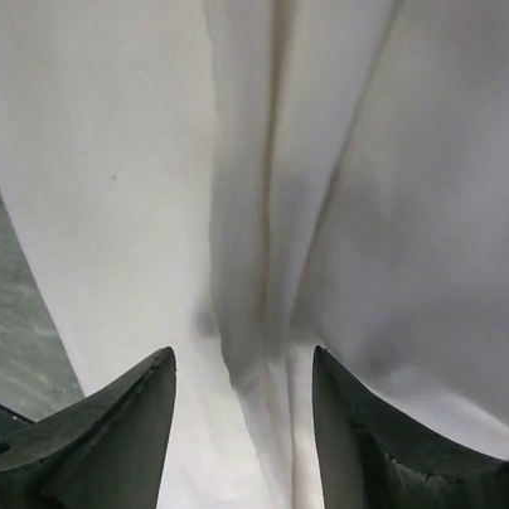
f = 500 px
**Where's the cloth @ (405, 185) relative to the claw, left or right?**
Right

